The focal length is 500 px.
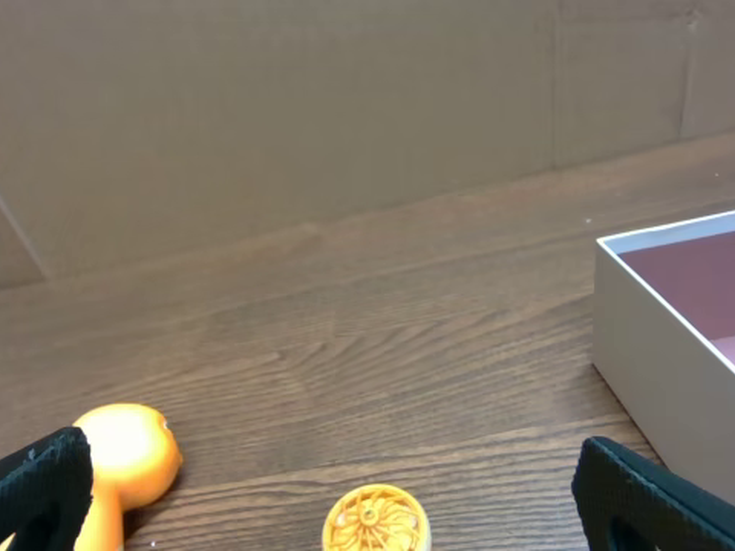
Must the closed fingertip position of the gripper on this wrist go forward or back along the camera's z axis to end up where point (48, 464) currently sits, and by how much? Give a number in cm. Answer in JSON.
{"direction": "back", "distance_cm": 1.7}

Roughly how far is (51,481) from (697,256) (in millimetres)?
319

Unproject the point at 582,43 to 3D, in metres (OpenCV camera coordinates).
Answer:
(0.226, -0.245, 0.536)

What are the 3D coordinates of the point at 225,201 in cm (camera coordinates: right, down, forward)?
(-17.1, -9.0, 59.1)

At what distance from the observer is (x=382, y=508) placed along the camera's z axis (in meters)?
0.24

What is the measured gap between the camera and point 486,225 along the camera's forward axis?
51.9 cm

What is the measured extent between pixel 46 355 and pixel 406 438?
1.228 feet

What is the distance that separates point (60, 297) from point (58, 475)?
0.58 m

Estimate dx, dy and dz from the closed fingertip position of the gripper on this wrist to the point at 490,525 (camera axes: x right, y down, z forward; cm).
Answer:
(6.8, 9.0, 15.4)

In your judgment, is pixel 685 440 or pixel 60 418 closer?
pixel 685 440

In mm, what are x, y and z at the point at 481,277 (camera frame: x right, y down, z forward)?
(98, 2, 438)

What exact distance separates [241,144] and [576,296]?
1.259 ft

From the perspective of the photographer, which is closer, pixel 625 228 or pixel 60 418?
pixel 60 418

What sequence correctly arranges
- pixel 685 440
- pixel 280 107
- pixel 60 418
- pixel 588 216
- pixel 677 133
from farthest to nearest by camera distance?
pixel 677 133 > pixel 280 107 > pixel 588 216 > pixel 60 418 > pixel 685 440

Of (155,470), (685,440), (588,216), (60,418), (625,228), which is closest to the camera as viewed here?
(685,440)

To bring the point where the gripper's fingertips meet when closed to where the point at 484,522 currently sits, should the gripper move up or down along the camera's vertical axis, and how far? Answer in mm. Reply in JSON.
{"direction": "down", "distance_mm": 90}

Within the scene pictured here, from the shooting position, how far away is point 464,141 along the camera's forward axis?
578 millimetres

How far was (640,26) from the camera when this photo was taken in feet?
1.75

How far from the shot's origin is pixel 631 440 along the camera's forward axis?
277 mm

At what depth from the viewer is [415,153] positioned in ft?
1.90

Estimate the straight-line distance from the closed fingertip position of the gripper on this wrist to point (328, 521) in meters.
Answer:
0.17

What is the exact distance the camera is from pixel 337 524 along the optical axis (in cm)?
23.8

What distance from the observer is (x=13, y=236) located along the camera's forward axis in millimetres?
596

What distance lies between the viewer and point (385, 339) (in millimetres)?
392

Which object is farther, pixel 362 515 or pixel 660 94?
pixel 660 94

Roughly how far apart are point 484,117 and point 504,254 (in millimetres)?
189

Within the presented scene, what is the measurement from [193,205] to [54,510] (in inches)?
21.58
